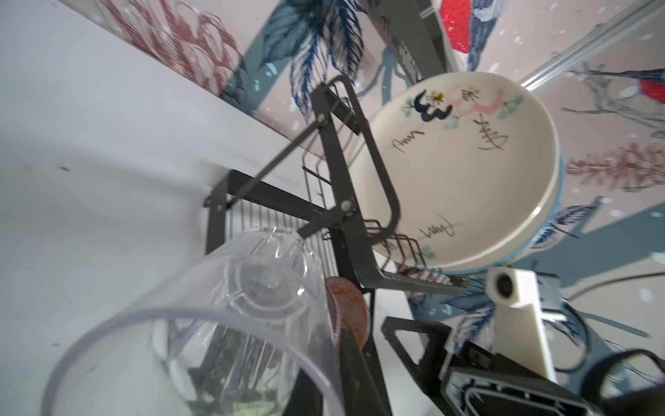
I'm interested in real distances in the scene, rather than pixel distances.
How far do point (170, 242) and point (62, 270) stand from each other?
0.094 m

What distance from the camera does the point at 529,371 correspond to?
0.590ft

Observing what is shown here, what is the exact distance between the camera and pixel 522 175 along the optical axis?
0.190 m

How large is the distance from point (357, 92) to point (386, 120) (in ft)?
1.274

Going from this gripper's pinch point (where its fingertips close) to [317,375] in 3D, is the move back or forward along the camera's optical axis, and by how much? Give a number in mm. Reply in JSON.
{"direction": "back", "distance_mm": 25}

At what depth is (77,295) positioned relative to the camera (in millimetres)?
220

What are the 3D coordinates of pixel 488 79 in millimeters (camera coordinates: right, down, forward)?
(154, -114, 230)

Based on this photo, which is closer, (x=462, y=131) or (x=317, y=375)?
(x=317, y=375)

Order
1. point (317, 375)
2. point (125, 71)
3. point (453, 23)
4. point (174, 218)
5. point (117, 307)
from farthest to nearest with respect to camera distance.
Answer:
point (453, 23) → point (125, 71) → point (174, 218) → point (117, 307) → point (317, 375)

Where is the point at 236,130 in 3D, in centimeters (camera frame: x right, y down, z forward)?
(-20.1, -14.3, 49.6)

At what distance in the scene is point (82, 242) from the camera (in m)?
0.239

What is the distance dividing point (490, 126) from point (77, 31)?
55.1cm

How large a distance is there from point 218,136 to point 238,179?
0.516ft

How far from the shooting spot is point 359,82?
2.017 feet

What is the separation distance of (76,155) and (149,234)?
4.47 inches

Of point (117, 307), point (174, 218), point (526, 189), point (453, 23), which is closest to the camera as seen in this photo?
point (526, 189)

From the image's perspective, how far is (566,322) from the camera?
21.54 inches

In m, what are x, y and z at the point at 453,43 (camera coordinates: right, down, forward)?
(0.303, -0.370, 0.580)

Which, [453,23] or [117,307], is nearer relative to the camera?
[117,307]

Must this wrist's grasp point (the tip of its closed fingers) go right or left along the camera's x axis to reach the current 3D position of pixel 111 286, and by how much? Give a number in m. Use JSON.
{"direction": "left", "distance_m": 0.225}

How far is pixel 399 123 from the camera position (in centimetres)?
28.8

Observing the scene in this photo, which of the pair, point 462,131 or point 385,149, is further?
point 385,149

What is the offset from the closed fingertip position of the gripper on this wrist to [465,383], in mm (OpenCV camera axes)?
(83, 52, 49)

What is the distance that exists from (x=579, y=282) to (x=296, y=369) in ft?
2.497

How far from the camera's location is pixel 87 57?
328mm

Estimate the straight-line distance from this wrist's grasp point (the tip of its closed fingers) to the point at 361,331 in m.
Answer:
0.268

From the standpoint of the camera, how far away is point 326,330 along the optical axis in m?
0.072
